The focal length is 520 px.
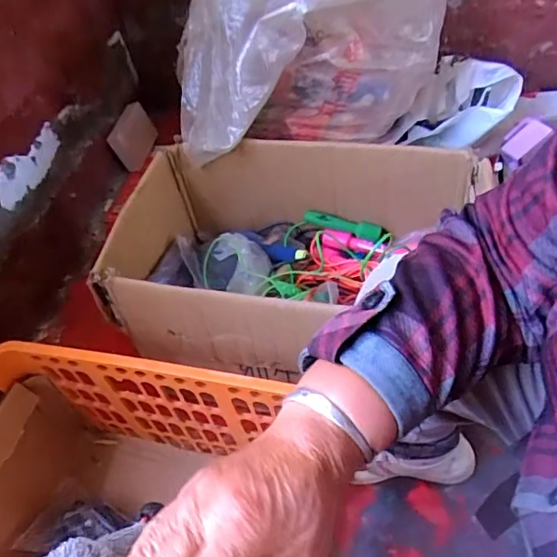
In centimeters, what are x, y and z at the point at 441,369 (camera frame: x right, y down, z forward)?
(10.0, 5.6, 31.4)

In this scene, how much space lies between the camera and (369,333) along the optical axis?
0.320 metres

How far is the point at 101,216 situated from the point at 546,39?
1.113 meters

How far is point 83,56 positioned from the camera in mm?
1278

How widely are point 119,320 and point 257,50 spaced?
1.508 feet

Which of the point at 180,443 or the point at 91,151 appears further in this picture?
the point at 91,151

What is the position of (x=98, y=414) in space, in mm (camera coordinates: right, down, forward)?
(-286, 217, 814)

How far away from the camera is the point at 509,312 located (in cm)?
35.0

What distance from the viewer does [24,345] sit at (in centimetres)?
69.1

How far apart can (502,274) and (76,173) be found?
3.653 ft

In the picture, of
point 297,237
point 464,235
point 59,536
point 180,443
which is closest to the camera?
point 464,235

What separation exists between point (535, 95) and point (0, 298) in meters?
1.239

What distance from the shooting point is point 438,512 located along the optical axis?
749 mm

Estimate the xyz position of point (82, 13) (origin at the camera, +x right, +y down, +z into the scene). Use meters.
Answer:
(-0.451, -0.608, 1.228)

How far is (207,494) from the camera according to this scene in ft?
0.800

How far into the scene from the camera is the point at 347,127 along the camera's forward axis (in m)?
1.000

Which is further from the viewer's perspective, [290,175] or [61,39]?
[61,39]

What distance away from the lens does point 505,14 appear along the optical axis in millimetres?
1142

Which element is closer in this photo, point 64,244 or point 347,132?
point 347,132

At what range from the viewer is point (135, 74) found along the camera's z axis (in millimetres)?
1457

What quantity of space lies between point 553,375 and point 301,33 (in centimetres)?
68.2

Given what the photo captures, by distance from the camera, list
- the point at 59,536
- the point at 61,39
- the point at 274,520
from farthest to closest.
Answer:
the point at 61,39, the point at 59,536, the point at 274,520

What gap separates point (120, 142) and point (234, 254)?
63.8 cm
